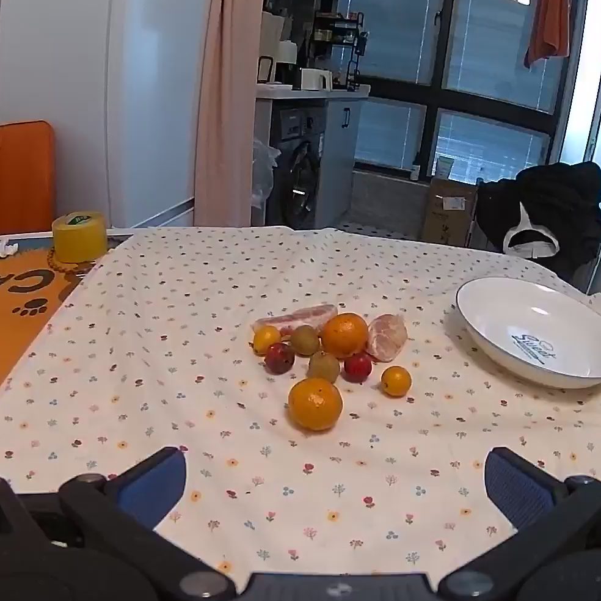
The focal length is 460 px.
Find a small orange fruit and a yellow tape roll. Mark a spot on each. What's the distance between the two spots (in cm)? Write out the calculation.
Small orange fruit: pixel (313, 399), depth ≈ 33.0 cm
Yellow tape roll: pixel (79, 234), depth ≈ 53.0 cm
Difference in the image plane ≈ 37.9 cm
Depth difference = 53.0 - 33.0 = 20.0 cm
Total distance = sqrt(difference in the image plane^2 + depth difference^2) = sqrt(37.9^2 + 20.0^2) = 42.9 cm
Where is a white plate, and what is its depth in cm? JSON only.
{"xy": [550, 339], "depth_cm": 49.8}
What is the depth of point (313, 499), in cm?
28.6
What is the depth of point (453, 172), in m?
2.84
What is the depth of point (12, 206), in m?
0.90
